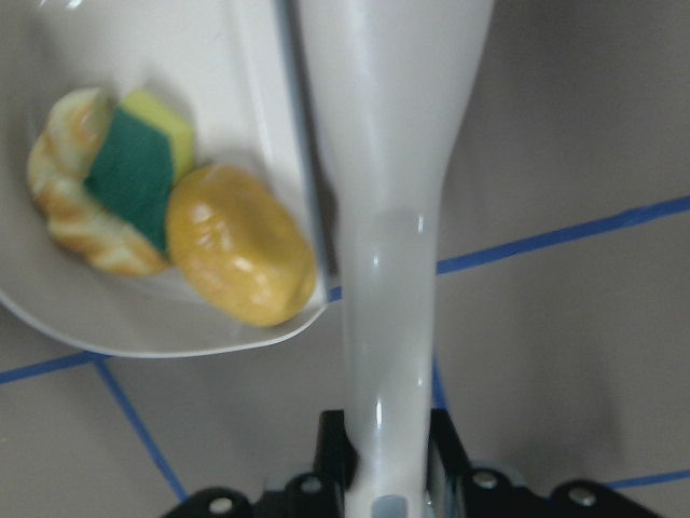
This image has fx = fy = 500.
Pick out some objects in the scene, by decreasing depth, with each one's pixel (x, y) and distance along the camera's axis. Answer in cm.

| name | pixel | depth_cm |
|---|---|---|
| green and yellow sponge | [148, 147] | 29.2 |
| braided bread | [77, 126] | 28.7 |
| yellow potato | [238, 247] | 28.6 |
| white bowl | [221, 64] | 27.8 |

